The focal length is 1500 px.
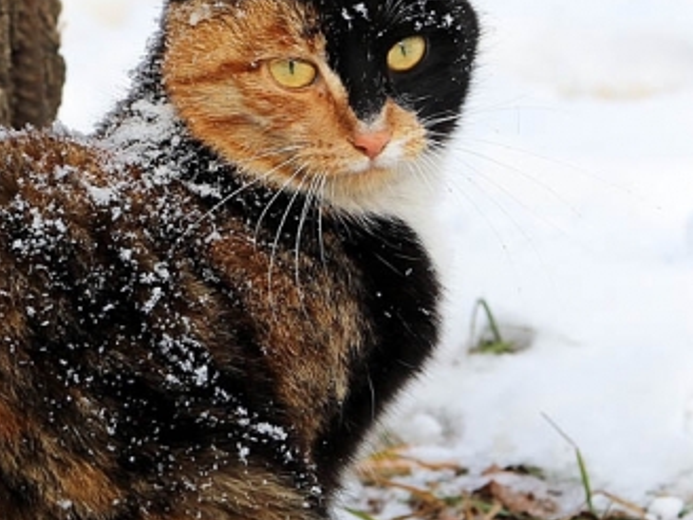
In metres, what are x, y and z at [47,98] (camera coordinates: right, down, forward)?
(-0.73, -0.39, 3.62)

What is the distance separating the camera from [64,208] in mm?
2406

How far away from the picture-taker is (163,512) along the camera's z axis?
2250 millimetres

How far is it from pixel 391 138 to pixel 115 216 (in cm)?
51

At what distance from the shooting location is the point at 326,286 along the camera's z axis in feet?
8.49

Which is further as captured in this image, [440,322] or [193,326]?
[440,322]

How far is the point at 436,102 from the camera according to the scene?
9.09 ft

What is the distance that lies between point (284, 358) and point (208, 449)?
0.79 feet

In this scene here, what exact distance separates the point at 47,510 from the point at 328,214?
0.79 meters

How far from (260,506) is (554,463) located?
4.69 ft

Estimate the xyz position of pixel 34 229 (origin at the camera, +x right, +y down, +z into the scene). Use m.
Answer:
(-0.49, -0.05, 2.35)

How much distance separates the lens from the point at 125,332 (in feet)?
7.65

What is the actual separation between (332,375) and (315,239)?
24 centimetres

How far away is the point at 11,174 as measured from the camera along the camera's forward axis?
2.46 m

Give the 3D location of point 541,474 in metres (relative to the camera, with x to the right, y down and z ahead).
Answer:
(0.47, 0.52, 3.66)

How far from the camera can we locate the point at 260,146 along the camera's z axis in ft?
8.55

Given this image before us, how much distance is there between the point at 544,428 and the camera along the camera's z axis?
12.3 ft

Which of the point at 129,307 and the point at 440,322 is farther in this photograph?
the point at 440,322

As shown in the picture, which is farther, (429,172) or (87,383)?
(429,172)

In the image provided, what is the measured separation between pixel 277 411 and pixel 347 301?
251 millimetres

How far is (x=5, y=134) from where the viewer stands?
2654 mm
